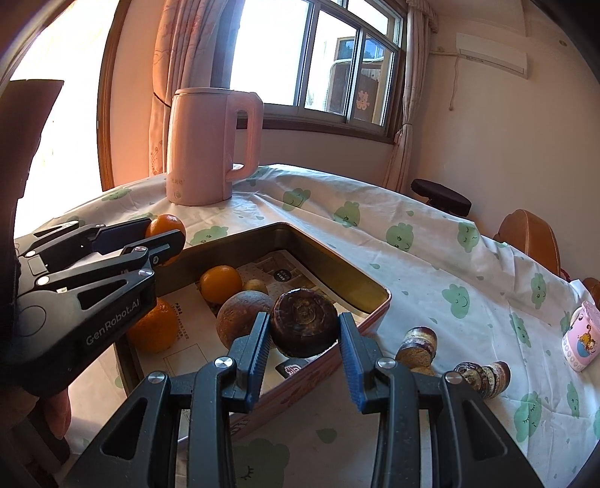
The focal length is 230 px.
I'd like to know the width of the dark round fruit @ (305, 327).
I'd put it at 3.3 cm.
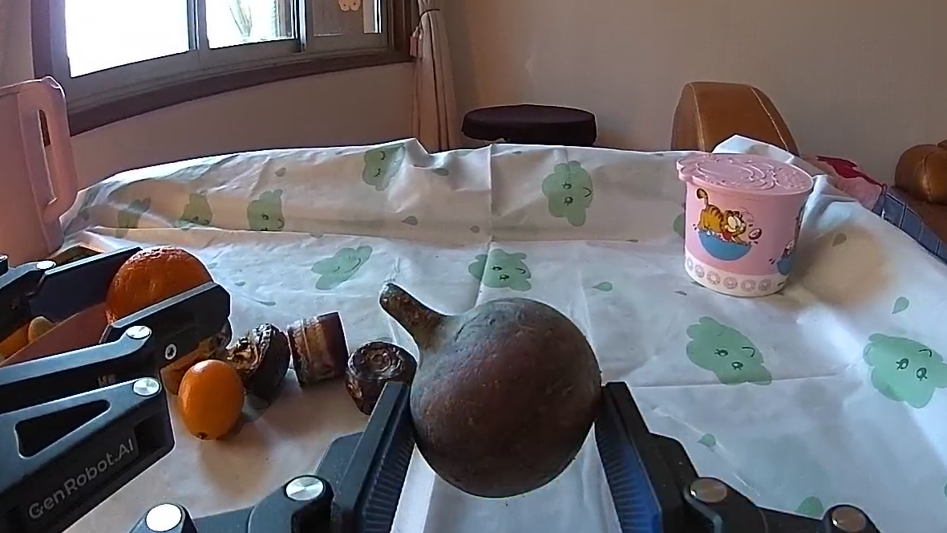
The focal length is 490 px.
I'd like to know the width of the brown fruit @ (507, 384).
I'd put it at 4.1 cm.
